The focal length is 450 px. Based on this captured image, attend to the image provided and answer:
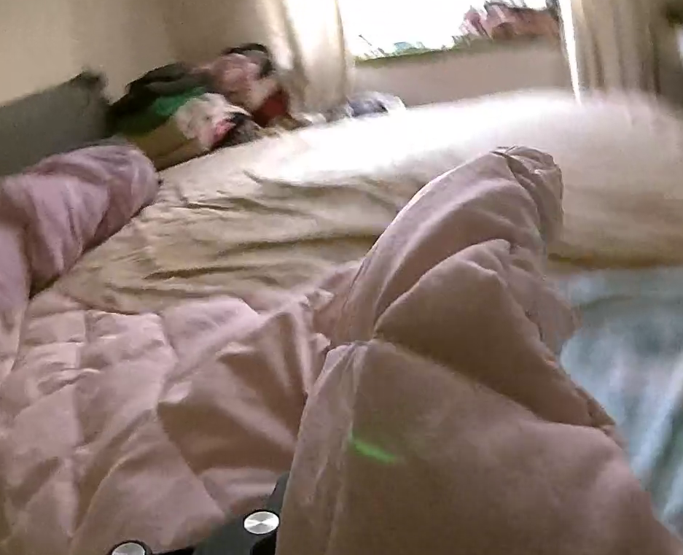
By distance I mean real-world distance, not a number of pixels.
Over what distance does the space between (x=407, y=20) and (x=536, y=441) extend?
3.216m

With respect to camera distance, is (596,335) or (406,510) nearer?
(406,510)

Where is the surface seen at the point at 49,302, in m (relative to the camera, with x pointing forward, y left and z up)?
(0.761, 0.589, -0.030)

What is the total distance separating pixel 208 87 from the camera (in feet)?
6.255

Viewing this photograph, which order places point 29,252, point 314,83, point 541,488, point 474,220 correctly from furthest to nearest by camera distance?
1. point 314,83
2. point 29,252
3. point 474,220
4. point 541,488

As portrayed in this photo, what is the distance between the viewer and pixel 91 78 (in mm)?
1765

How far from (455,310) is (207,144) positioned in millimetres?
1916

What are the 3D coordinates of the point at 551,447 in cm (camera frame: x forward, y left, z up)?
(6.2, -3.3, -2.7)

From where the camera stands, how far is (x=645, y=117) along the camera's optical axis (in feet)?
2.856

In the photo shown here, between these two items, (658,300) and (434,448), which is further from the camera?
(658,300)

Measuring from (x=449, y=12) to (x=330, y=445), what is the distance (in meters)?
3.018

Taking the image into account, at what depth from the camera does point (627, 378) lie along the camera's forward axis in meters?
0.244

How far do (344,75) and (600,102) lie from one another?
5.027 feet

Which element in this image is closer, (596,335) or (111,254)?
(596,335)

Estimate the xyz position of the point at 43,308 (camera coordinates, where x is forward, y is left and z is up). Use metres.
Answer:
(0.735, 0.587, -0.041)

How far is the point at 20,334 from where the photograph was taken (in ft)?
2.122

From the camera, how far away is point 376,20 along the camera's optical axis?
8.996 ft

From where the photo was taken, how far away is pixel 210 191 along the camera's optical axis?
1109 mm

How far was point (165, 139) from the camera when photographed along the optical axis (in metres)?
1.755

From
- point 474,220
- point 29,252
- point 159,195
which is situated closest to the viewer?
point 474,220

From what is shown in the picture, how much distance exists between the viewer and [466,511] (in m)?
0.057

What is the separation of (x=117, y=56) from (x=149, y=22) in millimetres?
414

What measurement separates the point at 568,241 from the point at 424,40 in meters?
2.440
